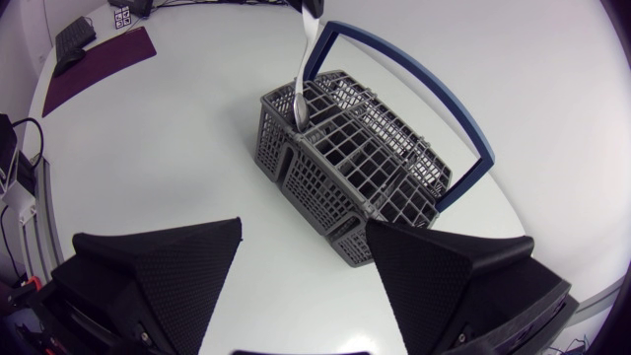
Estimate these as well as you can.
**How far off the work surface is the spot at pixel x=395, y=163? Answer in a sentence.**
It's 119mm up.

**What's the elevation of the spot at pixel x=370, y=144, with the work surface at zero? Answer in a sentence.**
Its height is 121mm.

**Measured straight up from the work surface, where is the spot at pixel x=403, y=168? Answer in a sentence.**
It's 121mm up.

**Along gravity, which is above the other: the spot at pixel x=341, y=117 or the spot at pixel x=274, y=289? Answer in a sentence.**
The spot at pixel x=341, y=117 is higher.

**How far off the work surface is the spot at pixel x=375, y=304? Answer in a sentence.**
It's 0mm up.

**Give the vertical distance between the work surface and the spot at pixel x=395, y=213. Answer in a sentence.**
It's 116mm up.

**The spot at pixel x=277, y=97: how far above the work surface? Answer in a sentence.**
It's 114mm up.

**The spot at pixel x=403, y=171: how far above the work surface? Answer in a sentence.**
Its height is 119mm.

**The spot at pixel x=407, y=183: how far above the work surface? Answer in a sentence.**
It's 121mm up.

